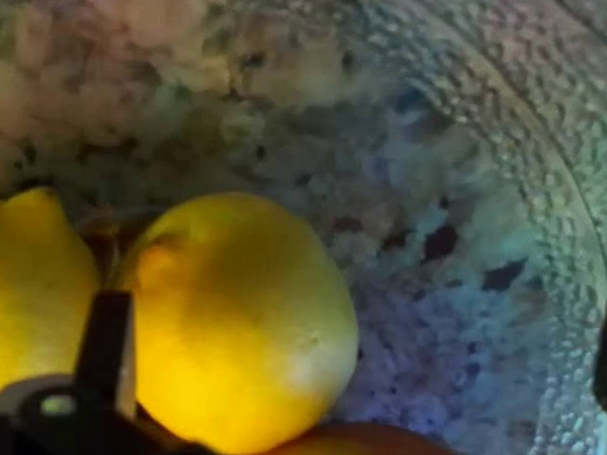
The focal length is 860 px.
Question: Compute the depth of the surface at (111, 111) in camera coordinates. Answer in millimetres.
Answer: The depth is 210 mm.

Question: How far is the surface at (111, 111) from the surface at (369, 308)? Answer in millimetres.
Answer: About 90 mm apart.

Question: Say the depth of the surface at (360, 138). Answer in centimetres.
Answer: Estimated at 22.3 cm.

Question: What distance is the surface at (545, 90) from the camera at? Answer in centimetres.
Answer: Roughly 17.8 cm.

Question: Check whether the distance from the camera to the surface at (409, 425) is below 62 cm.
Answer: yes

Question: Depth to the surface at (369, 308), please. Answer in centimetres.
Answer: Roughly 24.2 cm.

